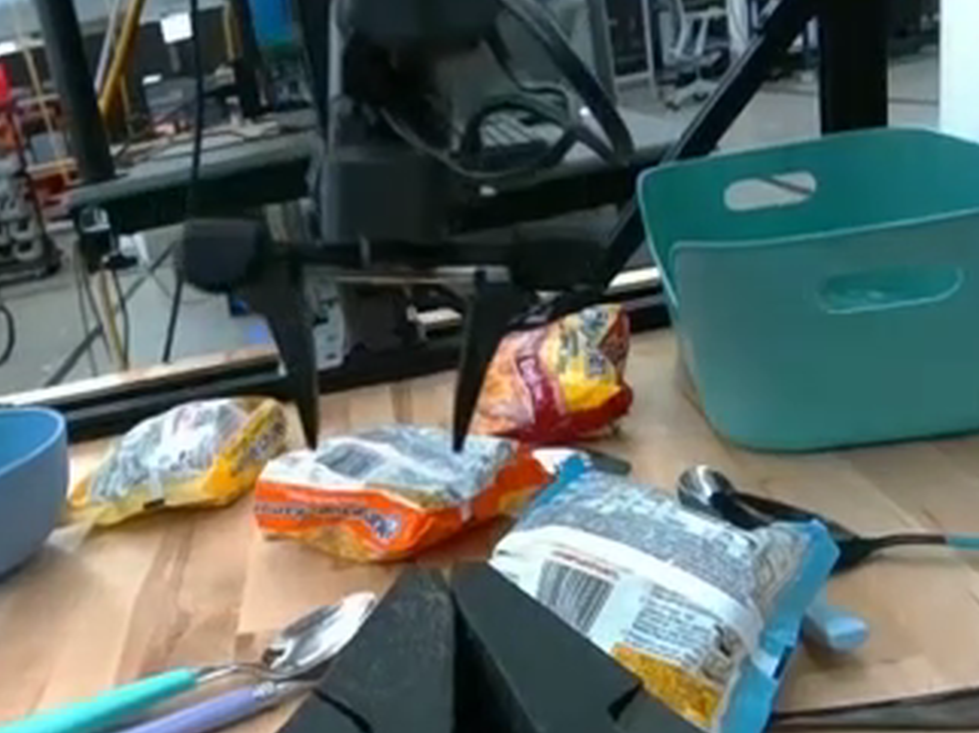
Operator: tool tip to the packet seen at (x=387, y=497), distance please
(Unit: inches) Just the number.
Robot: 14.2
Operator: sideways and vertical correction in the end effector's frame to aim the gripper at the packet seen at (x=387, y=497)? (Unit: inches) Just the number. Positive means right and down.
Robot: 0.3, 5.3
